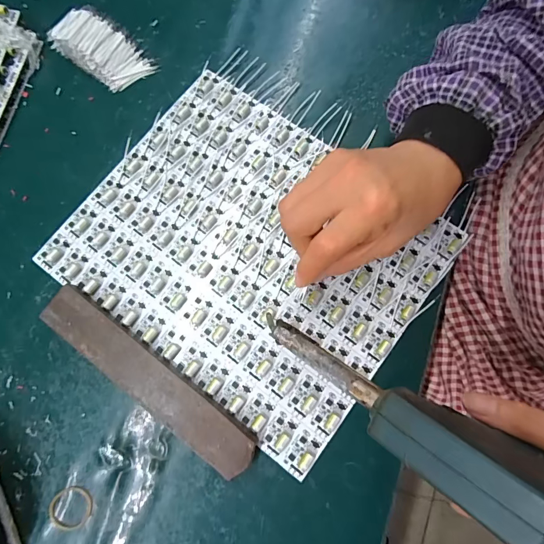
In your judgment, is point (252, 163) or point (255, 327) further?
point (252, 163)

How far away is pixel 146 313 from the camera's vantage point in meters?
0.298

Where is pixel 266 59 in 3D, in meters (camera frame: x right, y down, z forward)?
(-0.005, -0.208, 0.352)

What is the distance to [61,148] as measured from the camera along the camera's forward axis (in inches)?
13.32

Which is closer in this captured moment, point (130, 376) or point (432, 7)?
point (130, 376)

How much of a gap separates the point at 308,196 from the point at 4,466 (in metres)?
0.310

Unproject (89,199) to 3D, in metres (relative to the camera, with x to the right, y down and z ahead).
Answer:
(-0.165, -0.065, 0.323)

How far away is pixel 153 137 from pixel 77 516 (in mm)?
322

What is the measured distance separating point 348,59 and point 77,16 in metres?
0.274

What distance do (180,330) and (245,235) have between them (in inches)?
3.86

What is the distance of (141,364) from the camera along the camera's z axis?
0.273 m

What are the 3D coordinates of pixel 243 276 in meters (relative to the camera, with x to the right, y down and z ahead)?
(-0.024, 0.004, 0.303)

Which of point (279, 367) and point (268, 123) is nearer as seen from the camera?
point (279, 367)

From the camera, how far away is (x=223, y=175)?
0.324m

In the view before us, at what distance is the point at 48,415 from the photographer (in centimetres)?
28.2

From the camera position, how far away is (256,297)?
29.8 cm

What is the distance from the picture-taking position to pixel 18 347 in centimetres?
29.4

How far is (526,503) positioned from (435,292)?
0.569ft

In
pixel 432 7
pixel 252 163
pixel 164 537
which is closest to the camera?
pixel 164 537

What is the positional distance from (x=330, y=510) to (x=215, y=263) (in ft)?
0.697

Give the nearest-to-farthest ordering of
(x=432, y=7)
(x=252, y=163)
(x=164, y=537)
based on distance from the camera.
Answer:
(x=164, y=537), (x=252, y=163), (x=432, y=7)

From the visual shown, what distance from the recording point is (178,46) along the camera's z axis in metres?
0.366

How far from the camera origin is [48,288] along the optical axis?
30.5cm
